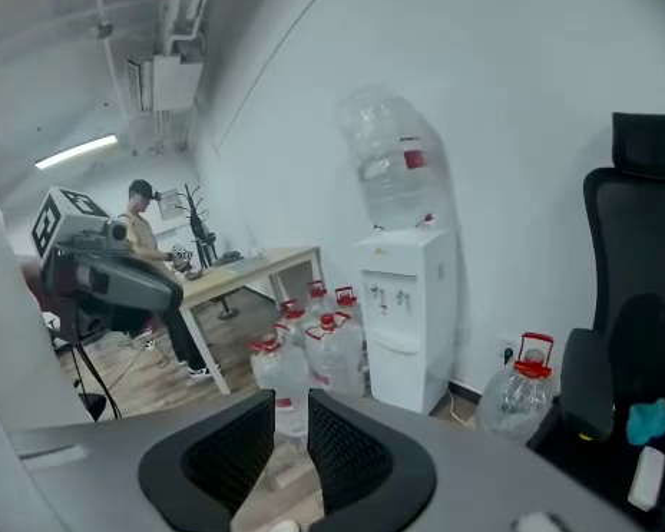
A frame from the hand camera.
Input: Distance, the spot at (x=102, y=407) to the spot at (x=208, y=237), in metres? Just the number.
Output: 2.331
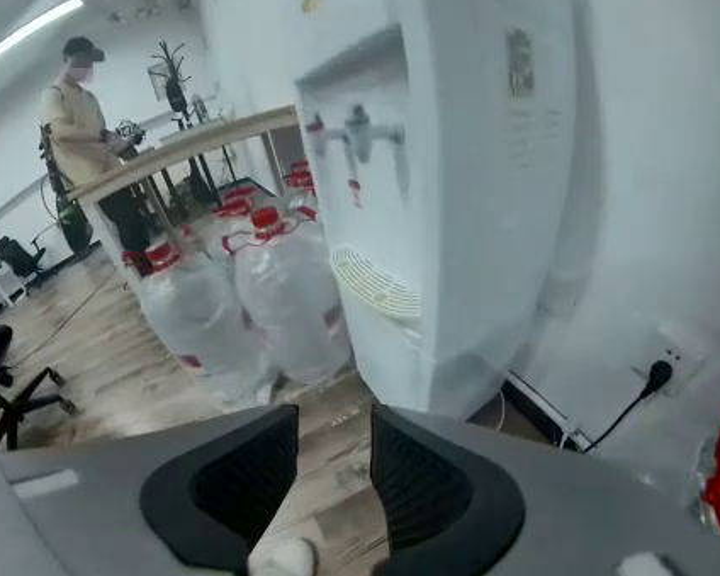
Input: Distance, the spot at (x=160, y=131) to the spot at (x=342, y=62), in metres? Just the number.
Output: 4.216
